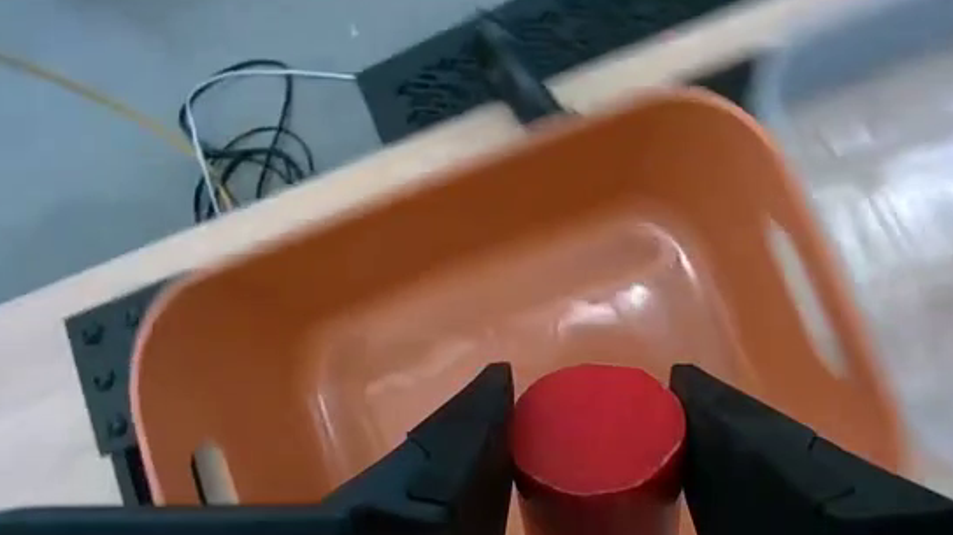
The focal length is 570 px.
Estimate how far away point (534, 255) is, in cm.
23.3
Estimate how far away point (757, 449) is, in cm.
7.1
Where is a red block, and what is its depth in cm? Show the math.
Position in the image: (597, 434)
Endpoints: (516, 485), (680, 485)
Apparent size = 680 − 516 = 164 px
Actual size ≈ 2.6 cm
Depth = focal length × actual size / apparent size = 570 × 2.6 / 164 = 9.0 cm
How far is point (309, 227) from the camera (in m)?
0.18
